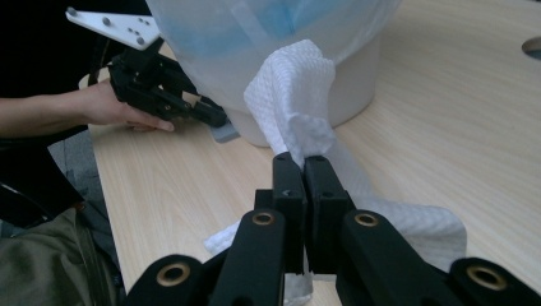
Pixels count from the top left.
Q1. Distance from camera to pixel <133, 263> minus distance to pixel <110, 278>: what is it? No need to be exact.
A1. -99 millimetres

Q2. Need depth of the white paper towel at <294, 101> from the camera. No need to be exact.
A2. 120 millimetres

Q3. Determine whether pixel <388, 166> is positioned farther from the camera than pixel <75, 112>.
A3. nope

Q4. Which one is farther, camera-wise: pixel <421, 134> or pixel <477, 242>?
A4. pixel <421, 134>

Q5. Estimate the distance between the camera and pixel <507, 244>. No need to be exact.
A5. 207 millimetres

